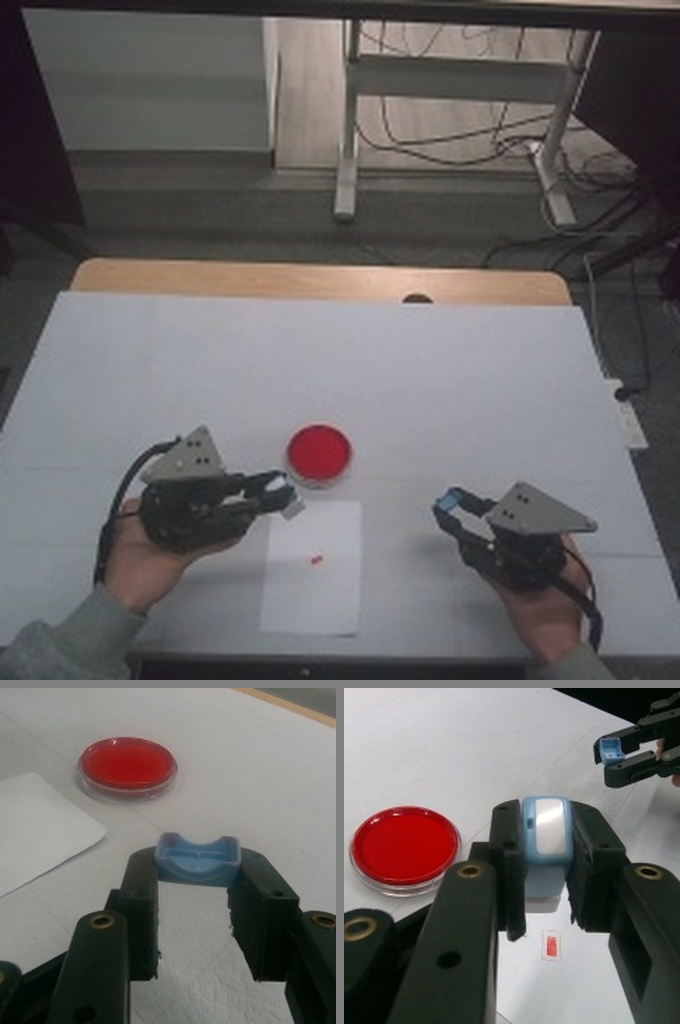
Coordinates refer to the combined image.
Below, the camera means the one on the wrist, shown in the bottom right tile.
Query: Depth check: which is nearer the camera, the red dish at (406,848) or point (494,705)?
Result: the red dish at (406,848)
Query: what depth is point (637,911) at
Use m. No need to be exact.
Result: around 0.06 m
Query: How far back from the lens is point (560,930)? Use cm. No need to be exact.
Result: around 22 cm
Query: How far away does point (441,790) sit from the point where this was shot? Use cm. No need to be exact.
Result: around 29 cm
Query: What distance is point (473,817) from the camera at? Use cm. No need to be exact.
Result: around 28 cm
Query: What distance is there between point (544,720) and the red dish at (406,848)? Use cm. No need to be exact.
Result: around 29 cm
